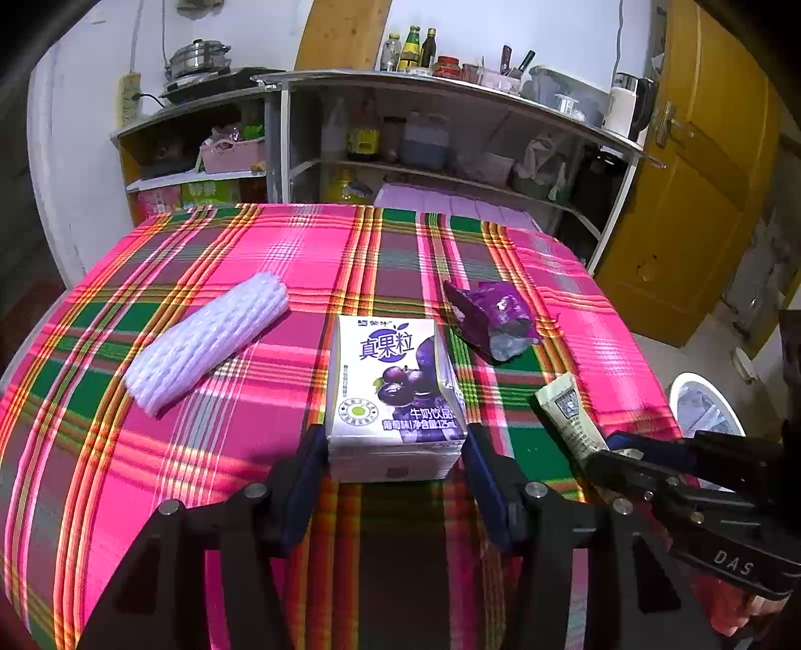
(1) Roughly where is the lilac bubble-wrap roll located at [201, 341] relative to the camera, in centimetres? Use x right, y up, z backward for the axes and give x, y, z.
Solution: -10.3, 0.4, -13.9
